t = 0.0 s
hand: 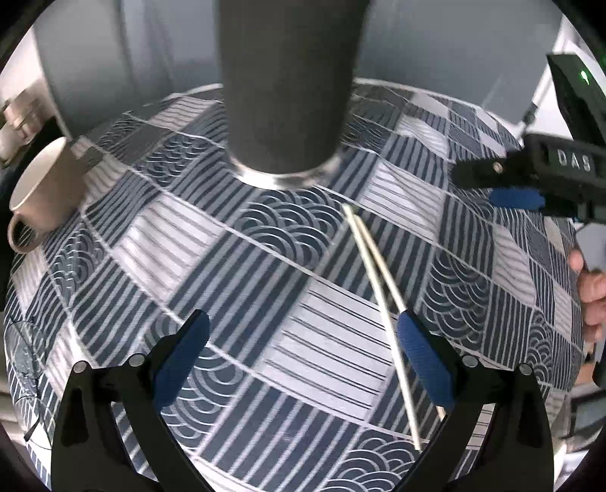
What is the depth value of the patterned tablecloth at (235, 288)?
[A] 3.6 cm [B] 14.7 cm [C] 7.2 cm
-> [B] 14.7 cm
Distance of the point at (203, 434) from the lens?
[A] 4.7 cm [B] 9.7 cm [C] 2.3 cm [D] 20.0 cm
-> [B] 9.7 cm
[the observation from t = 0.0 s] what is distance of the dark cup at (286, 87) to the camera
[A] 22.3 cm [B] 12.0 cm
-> [B] 12.0 cm
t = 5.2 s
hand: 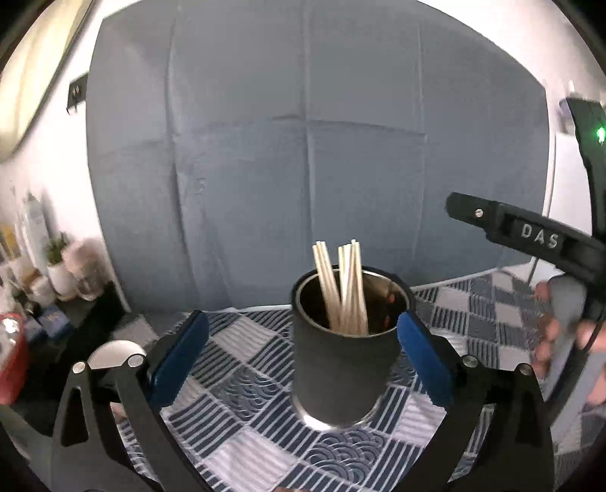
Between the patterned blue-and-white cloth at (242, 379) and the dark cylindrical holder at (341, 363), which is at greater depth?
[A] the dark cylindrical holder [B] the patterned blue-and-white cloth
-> [B] the patterned blue-and-white cloth
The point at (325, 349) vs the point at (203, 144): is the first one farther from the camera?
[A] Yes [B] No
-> [B] No
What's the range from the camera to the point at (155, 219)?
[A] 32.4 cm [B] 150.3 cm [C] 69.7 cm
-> [A] 32.4 cm
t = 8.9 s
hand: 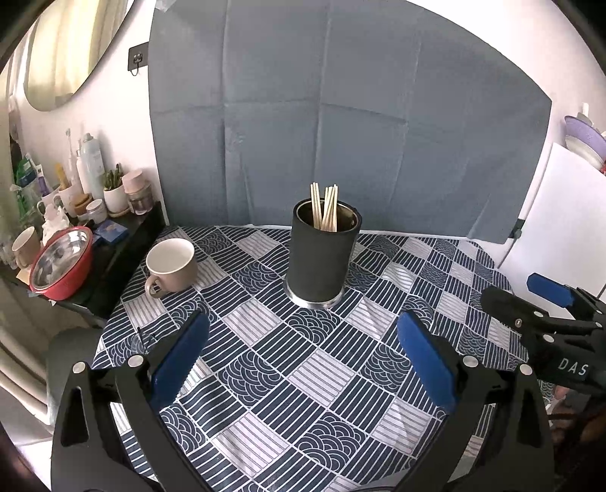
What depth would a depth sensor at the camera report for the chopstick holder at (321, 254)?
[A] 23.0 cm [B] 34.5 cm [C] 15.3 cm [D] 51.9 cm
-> [B] 34.5 cm
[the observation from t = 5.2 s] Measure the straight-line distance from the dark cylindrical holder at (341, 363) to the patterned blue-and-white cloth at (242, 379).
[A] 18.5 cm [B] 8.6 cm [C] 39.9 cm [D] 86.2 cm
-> [A] 18.5 cm
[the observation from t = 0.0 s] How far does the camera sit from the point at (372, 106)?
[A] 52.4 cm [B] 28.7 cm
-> [B] 28.7 cm
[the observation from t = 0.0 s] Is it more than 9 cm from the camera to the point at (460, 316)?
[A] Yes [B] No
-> [A] Yes
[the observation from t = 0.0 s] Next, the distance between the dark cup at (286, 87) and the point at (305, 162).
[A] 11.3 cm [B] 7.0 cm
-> [B] 7.0 cm
